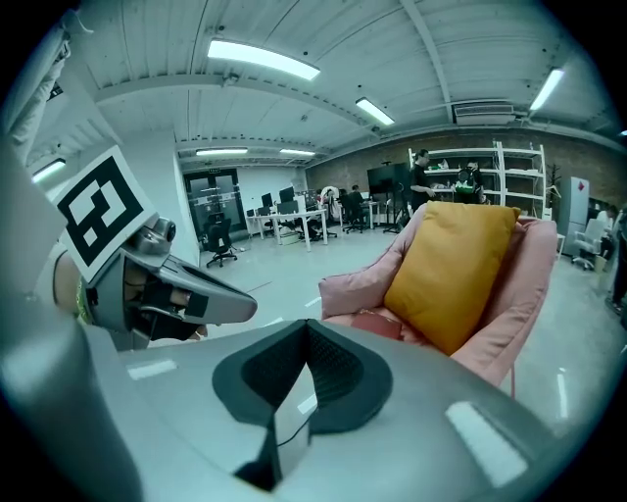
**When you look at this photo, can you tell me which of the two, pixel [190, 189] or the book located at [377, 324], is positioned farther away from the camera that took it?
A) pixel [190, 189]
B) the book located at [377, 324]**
A)

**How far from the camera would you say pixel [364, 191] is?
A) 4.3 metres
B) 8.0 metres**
A)

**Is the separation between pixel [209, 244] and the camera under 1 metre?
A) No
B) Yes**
A)

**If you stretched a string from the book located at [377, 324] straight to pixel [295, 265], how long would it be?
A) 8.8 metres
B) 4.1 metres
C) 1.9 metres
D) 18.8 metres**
C)

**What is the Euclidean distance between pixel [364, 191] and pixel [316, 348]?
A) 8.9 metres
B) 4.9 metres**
B)

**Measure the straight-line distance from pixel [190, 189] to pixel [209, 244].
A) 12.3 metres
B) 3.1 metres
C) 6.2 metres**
B)

